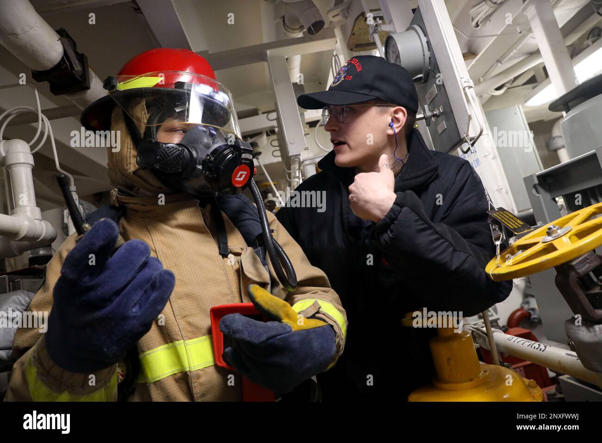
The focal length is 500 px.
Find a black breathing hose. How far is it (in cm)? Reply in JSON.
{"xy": [274, 246], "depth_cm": 88.7}
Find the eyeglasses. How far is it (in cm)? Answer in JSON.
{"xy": [343, 112], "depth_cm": 114.8}
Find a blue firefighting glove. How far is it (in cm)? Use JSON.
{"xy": [104, 300], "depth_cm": 65.2}
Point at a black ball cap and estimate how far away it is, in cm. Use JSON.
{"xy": [365, 85], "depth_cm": 111.5}
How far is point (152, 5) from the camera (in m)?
1.441
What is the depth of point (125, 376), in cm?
82.4
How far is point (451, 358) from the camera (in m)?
0.937
